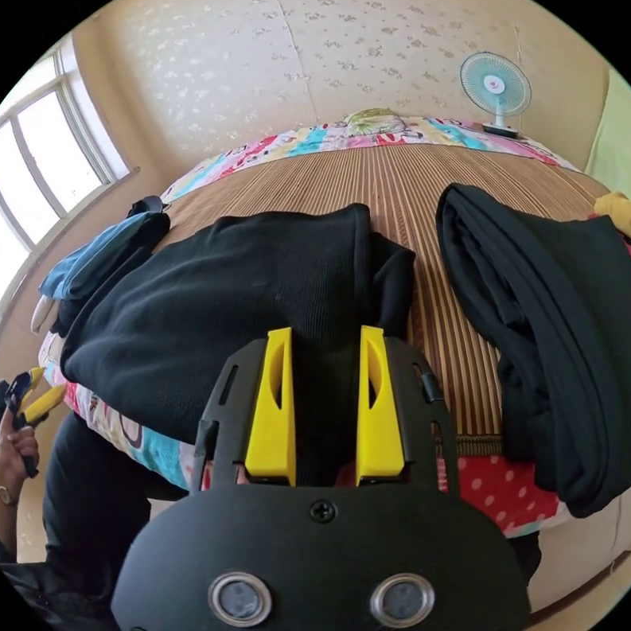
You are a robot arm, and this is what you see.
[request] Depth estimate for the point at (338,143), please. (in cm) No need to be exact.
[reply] 78
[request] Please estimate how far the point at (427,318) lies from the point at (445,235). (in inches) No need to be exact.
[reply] 5
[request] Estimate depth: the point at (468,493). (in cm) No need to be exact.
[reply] 10
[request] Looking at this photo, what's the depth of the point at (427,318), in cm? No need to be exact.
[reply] 19
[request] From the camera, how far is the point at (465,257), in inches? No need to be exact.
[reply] 8
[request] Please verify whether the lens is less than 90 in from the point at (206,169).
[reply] yes
